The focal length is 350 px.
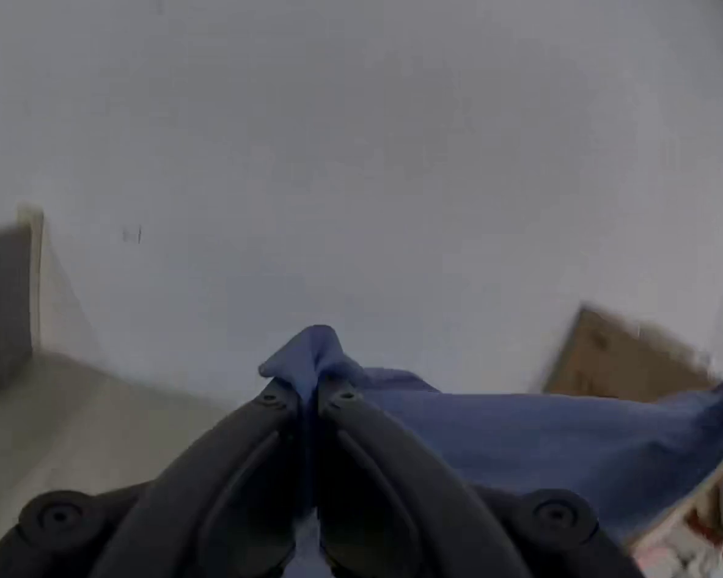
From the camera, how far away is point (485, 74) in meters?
0.70

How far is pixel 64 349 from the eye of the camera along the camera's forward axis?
69.1cm

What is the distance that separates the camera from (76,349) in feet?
2.29

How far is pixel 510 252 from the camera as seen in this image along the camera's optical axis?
0.86m

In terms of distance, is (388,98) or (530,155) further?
(530,155)

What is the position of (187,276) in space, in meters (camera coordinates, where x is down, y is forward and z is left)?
(-0.020, 0.706, 0.382)

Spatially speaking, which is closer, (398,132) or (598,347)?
(398,132)

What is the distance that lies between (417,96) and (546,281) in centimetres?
61.1

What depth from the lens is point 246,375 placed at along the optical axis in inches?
32.02

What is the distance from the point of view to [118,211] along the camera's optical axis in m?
0.62

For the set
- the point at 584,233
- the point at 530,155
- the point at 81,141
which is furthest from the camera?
the point at 584,233

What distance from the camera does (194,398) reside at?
802 mm

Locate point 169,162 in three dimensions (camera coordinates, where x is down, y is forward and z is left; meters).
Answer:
(-0.262, 0.620, 0.402)

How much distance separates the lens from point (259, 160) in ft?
2.17

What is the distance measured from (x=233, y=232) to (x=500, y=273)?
0.66 m

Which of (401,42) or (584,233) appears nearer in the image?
(401,42)

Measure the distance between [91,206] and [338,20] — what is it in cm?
70.3

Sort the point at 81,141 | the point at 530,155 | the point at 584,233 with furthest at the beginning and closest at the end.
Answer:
the point at 584,233, the point at 530,155, the point at 81,141

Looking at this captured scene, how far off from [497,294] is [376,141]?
19.71 inches

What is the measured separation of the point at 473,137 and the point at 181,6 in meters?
0.74

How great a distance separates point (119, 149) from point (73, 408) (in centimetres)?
59.7

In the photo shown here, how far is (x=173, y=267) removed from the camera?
27.28 inches

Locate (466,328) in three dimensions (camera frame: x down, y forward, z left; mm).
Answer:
(108, 899, -277)
